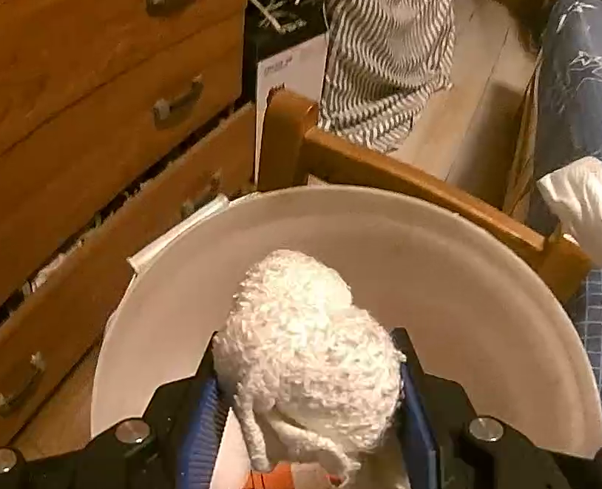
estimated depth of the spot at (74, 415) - 24 inches
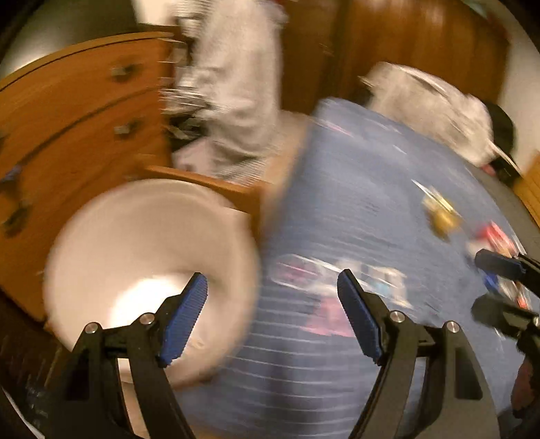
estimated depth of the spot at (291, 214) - 11 inches
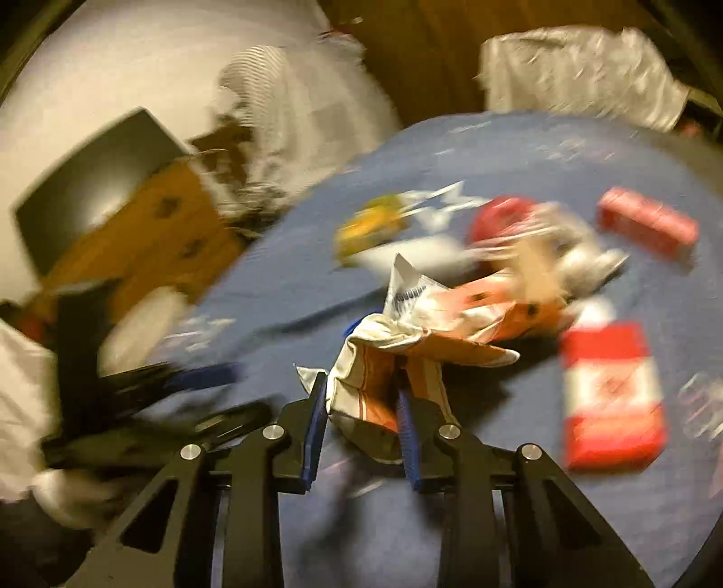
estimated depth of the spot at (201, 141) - 40 inches
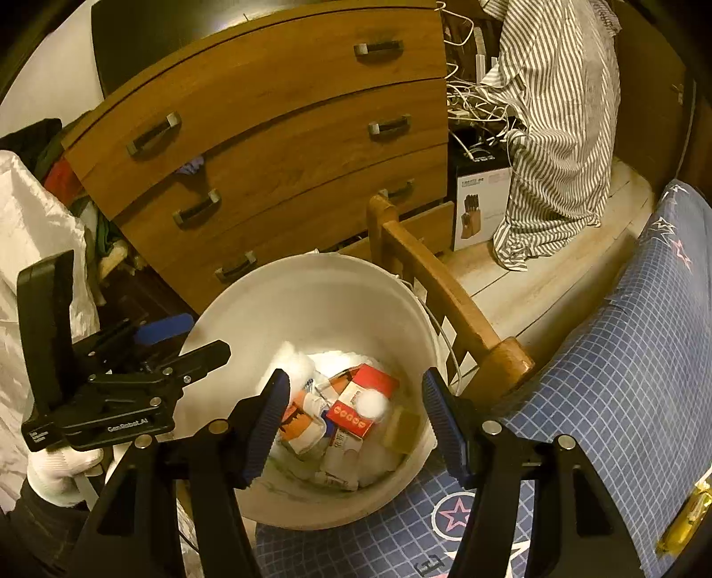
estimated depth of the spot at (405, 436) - 10 inches
